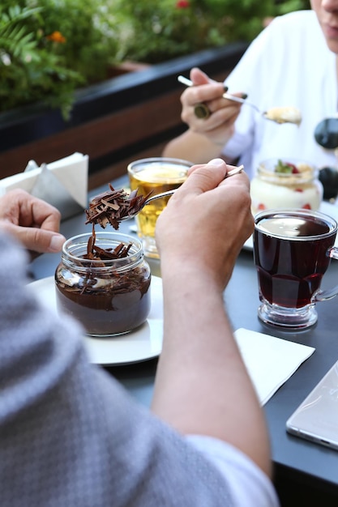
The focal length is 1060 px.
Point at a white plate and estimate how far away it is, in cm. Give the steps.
Position in the image: (124, 342)
Opposite edges: (28, 286), (161, 346)
Span in pixels = √((161 - 28)² + (346 - 286)²) = 146 px
Real span ≈ 13.1 cm
Depth = focal length · real span / span in pixels = 1060 · 13.1 / 146 = 95.1 cm
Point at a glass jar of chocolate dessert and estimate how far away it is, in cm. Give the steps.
Position in the image: (104, 283)
Opposite edges: (87, 233), (121, 333)
Span in pixels = √((121 - 87)² + (333 - 233)²) = 106 px
Real span ≈ 9.6 cm
Depth = focal length · real span / span in pixels = 1060 · 9.6 / 106 = 96.0 cm
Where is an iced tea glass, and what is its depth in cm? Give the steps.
Position in the image: (155, 184)
Opposite edges: (144, 254), (161, 157)
Span in pixels = √((161 - 144)² + (254 - 157)²) = 98 px
Real span ≈ 11.1 cm
Depth = focal length · real span / span in pixels = 1060 · 11.1 / 98 = 120.1 cm
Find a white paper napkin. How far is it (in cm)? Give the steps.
Position in the image: (270, 360)
Opposite edges: (234, 335), (292, 374)
Span in pixels = √((292 - 234)² + (374 - 335)²) = 70 px
Real span ≈ 6.2 cm
Depth = focal length · real span / span in pixels = 1060 · 6.2 / 70 = 93.9 cm
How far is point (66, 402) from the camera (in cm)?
70.4
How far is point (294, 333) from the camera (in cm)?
99.8
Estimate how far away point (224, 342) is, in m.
0.800
